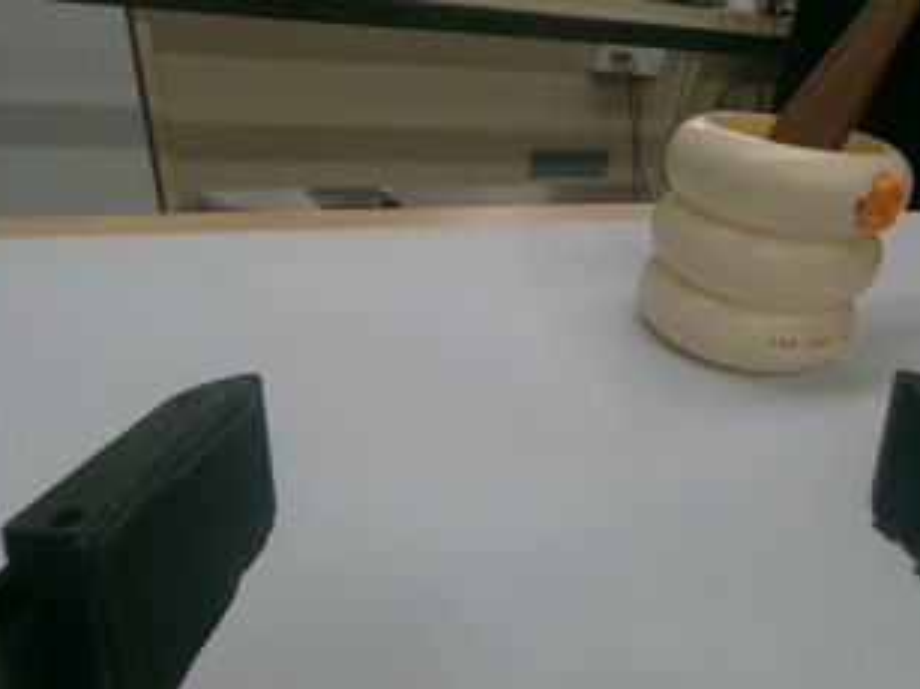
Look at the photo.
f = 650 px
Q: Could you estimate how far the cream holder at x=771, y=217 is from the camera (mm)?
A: Looks like 258 mm.
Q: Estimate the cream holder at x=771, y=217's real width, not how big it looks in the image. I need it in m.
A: I'd say 0.096 m.
